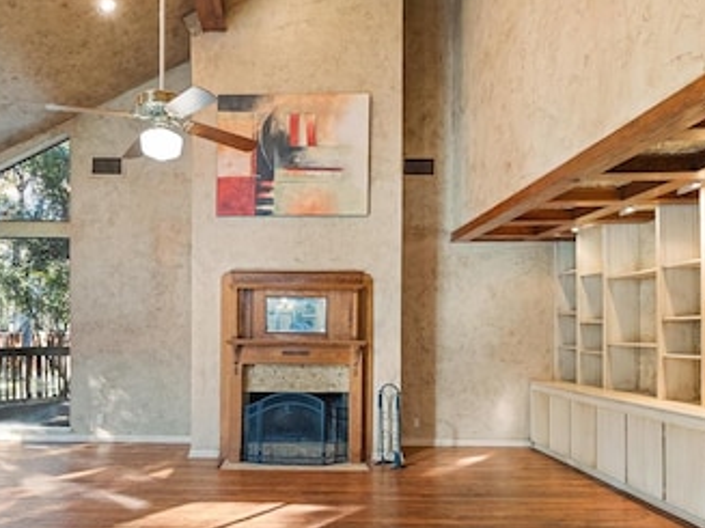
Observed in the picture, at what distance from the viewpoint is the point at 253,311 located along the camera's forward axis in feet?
20.6

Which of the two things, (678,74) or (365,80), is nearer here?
(678,74)

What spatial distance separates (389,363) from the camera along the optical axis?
640 cm

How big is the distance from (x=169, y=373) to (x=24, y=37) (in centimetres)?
388

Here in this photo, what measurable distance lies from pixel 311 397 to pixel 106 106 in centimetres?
441

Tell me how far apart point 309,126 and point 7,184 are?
3975mm

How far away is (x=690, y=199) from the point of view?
545cm

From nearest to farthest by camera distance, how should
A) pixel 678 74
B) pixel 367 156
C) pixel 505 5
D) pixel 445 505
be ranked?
1. pixel 678 74
2. pixel 445 505
3. pixel 505 5
4. pixel 367 156

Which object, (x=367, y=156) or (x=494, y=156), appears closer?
(x=494, y=156)

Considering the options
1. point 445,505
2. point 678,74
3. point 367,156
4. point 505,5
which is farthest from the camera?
point 367,156

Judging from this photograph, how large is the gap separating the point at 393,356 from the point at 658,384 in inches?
95.4

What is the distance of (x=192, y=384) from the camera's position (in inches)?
247

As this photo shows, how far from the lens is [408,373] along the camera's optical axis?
7.34 metres

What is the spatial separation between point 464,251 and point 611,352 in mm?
2077

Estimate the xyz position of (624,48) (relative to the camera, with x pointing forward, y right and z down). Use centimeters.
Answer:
(339, 136, -107)

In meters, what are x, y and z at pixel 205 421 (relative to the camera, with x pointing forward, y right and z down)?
(6.26, -1.63, 1.75)

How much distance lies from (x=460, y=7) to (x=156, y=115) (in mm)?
5023

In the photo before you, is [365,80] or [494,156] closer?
[494,156]

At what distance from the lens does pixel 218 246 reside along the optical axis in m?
6.42

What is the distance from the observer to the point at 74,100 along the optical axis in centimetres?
700

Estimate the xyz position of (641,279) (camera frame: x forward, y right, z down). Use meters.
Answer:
(6.34, 2.83, 0.20)

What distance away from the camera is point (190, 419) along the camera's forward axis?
22.4ft

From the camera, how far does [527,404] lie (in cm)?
739
